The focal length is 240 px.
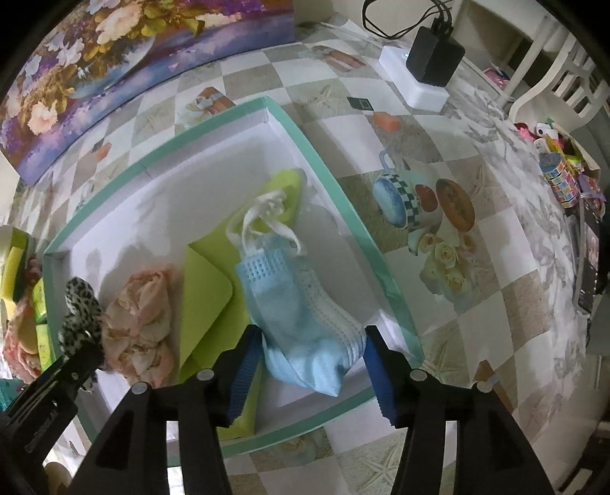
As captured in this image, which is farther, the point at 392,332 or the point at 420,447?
the point at 392,332

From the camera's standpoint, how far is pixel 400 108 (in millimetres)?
196

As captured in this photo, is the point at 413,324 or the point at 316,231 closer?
the point at 413,324

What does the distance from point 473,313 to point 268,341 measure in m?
0.161

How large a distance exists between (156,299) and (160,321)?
1.6 centimetres

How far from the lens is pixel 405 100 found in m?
0.201

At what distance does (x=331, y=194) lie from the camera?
0.149 m

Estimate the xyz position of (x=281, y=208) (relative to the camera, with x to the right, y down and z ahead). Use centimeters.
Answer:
(-1.8, -3.9, 15.0)

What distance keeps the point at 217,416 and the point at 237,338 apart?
78 mm

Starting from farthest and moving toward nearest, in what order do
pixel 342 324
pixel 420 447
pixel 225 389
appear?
pixel 342 324
pixel 225 389
pixel 420 447

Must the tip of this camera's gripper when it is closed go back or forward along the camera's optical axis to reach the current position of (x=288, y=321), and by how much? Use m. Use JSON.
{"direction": "back", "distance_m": 0.018}

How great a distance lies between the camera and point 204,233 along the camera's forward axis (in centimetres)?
16.1

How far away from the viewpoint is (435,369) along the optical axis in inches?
5.78

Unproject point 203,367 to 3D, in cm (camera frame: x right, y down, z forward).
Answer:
(-7.2, 6.8, 13.8)

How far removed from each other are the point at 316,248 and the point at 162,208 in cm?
13.3

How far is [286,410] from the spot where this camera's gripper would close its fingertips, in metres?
0.062

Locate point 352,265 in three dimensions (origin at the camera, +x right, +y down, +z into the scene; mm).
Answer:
(29, -2, 157)

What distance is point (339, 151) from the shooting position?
0.584 ft

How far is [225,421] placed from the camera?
0.208 ft

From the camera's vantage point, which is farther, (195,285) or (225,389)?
(195,285)

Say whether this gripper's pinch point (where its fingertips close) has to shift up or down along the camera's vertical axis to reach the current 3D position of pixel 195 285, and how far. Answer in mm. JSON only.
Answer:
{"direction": "up", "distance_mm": 26}

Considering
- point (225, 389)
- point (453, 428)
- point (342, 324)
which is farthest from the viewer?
point (453, 428)

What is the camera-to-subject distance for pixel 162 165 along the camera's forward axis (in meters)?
0.164

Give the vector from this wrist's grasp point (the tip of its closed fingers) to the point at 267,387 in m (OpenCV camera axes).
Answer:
(-0.029, 0.043, 0.012)

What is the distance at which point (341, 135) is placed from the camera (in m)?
0.181

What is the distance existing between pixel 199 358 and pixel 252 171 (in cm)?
14.5

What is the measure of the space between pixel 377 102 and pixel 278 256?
0.673 ft
